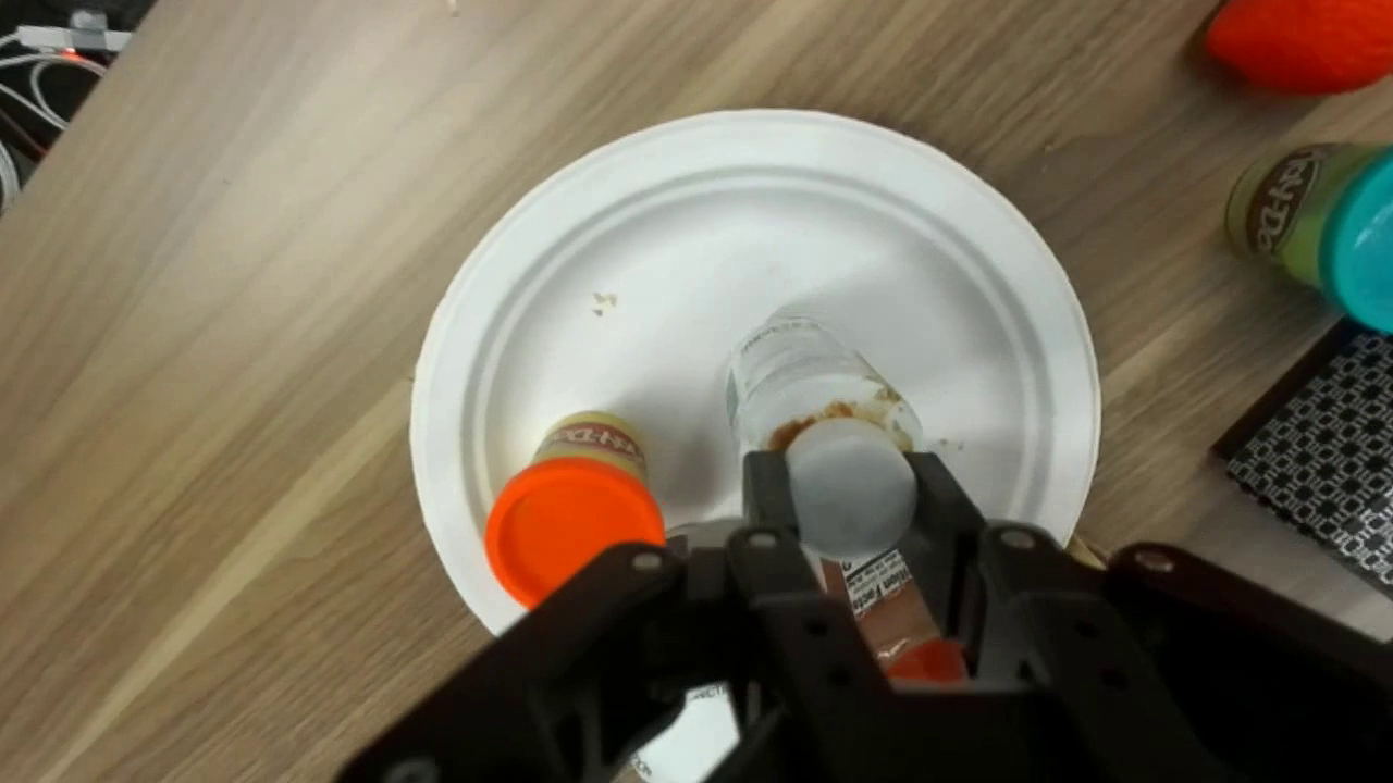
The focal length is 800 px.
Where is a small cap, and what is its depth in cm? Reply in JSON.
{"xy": [572, 507], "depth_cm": 22.3}
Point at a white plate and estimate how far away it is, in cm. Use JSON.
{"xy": [742, 213], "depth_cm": 24.5}
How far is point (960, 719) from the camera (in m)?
0.091
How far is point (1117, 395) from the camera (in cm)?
27.1
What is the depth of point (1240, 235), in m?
0.244
